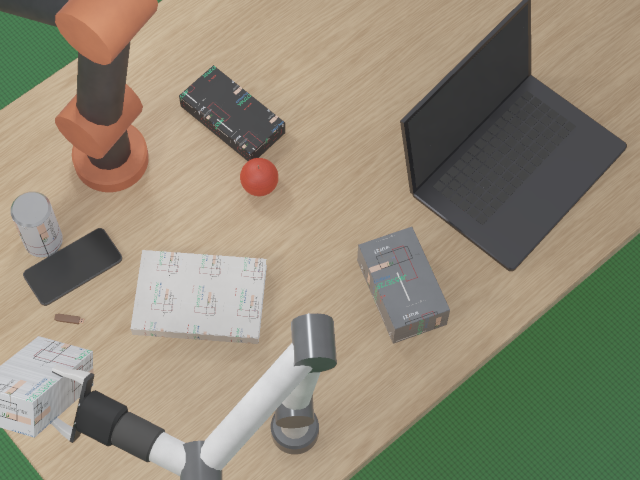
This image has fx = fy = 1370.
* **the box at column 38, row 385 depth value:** 1.89 m
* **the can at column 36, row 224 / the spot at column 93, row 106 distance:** 0.22 m
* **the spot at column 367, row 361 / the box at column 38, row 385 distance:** 0.58 m
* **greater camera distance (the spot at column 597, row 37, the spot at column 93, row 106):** the spot at column 597, row 37
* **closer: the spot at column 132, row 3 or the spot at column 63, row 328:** the spot at column 132, row 3
